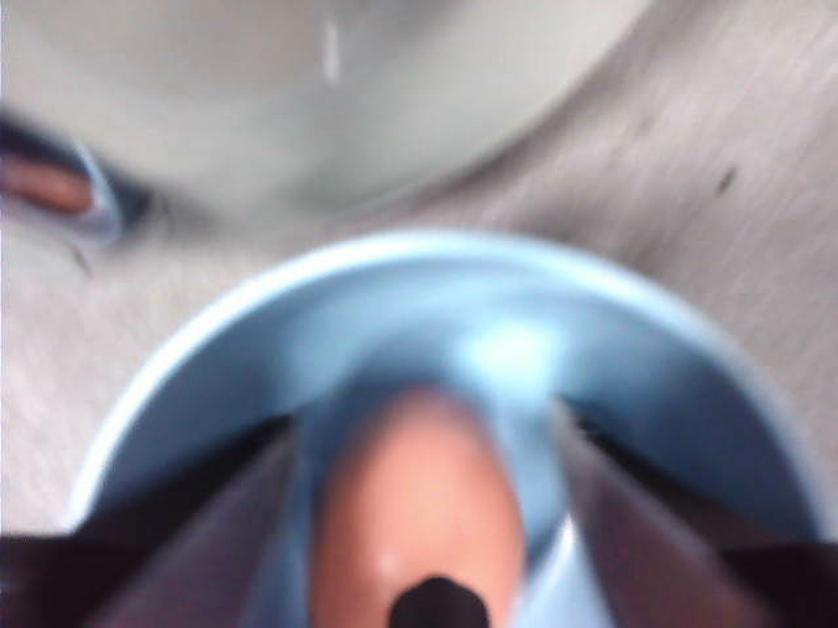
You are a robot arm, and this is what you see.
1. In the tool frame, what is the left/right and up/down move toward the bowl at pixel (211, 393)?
I'd say 39 mm to the left and 21 mm up.
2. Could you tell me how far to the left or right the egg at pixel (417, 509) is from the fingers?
Something like 2 mm to the left.
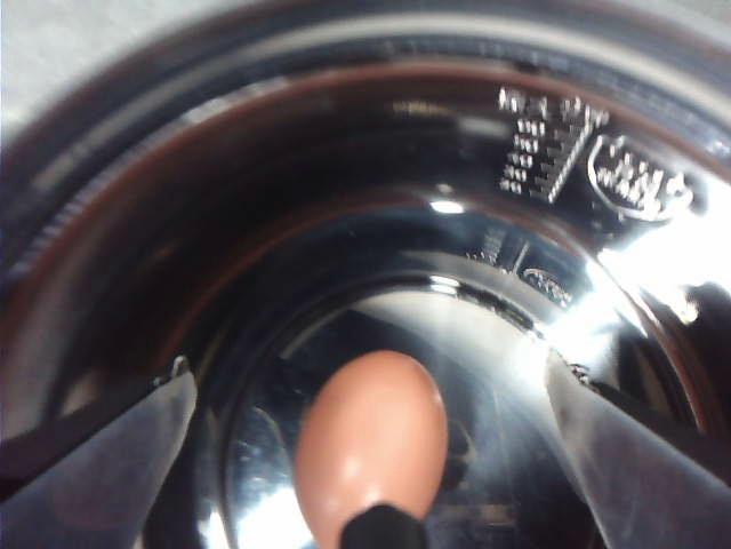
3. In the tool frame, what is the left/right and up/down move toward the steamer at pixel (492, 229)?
I'd say 39 mm to the right and 25 mm up.
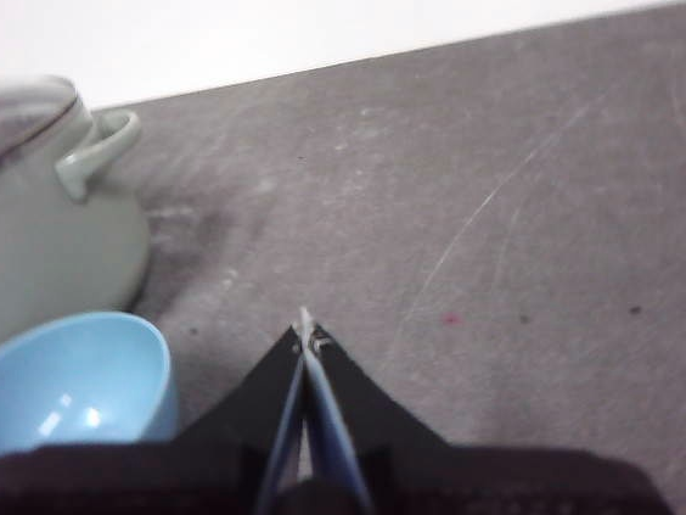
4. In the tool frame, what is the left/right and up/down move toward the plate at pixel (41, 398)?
I'd say 139 mm to the left and 114 mm down.
